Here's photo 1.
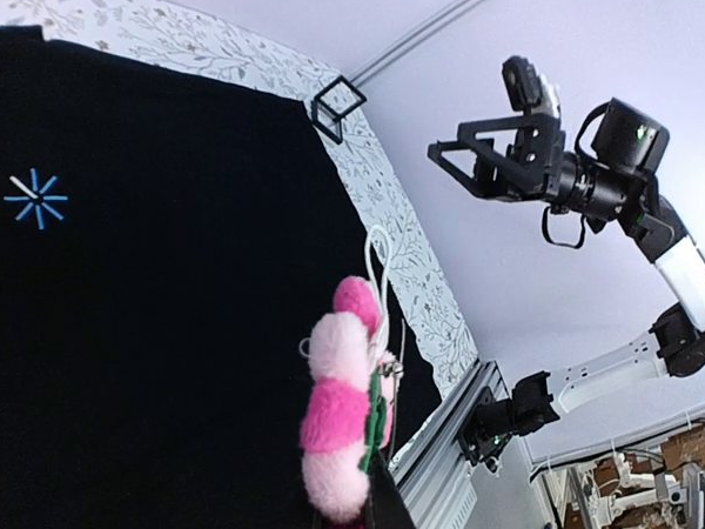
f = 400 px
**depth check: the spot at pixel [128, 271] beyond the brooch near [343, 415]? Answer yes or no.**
yes

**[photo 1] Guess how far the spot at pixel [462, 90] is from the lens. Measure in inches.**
It's 31.6 inches away.

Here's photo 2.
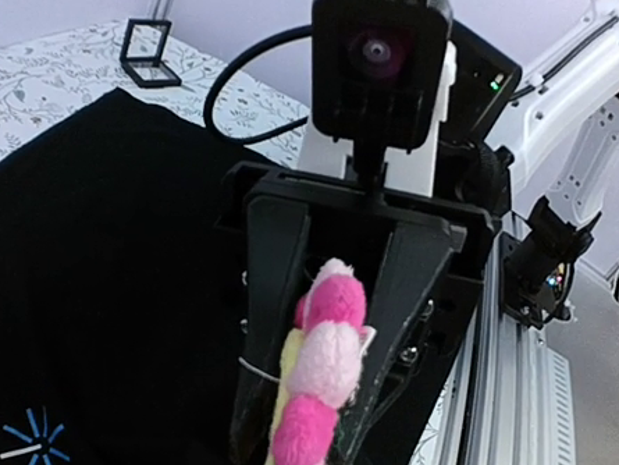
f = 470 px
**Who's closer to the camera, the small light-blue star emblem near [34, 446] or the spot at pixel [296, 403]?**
The nearer one is the spot at pixel [296, 403].

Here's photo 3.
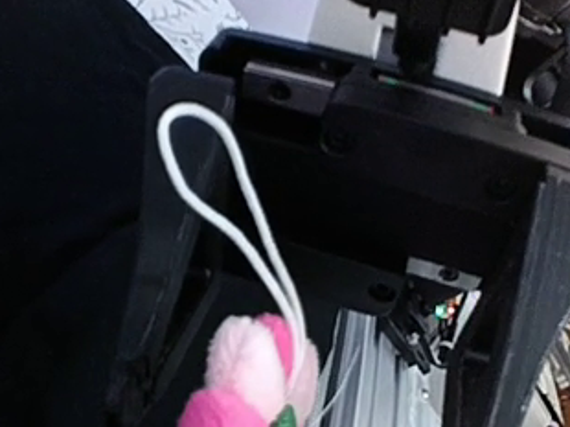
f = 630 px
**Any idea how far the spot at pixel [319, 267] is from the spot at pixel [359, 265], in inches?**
Around 0.5 inches.

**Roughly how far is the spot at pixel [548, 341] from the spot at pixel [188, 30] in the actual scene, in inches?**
Looks like 17.3 inches.

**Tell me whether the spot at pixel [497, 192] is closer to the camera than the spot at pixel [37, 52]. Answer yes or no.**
yes

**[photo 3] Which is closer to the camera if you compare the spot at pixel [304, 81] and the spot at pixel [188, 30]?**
The spot at pixel [304, 81] sits closer.

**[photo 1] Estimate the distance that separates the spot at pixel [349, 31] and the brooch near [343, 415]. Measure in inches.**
Straight line: 33.0 inches.

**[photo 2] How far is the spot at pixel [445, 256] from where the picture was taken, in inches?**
About 5.5 inches.

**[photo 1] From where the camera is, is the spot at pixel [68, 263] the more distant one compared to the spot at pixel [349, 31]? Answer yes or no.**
no

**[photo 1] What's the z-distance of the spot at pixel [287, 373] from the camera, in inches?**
About 14.7 inches.

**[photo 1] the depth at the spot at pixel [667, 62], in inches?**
It's about 22.3 inches away.

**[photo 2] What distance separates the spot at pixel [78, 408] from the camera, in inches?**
Estimated at 10.5 inches.

